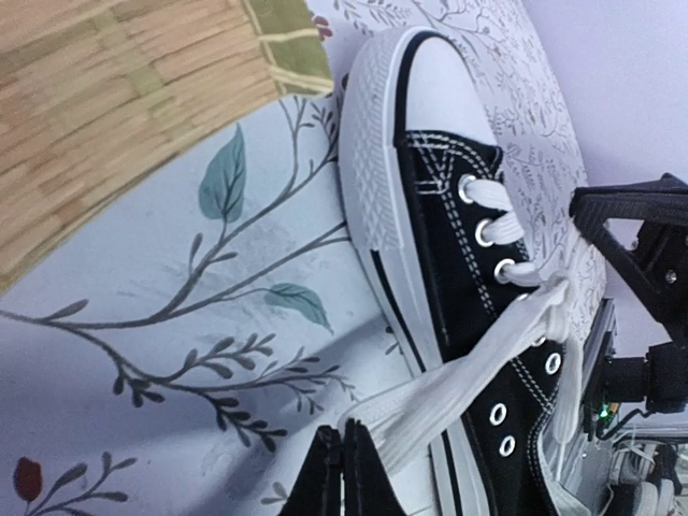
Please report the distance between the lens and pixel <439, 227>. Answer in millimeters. 111 millimeters
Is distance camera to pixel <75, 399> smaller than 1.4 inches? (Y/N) N
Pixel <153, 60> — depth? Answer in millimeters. 64 millimeters
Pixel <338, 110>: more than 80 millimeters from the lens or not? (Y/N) Y
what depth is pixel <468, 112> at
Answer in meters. 0.121 meters
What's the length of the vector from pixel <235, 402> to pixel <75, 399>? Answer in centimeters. 4.3 centimeters
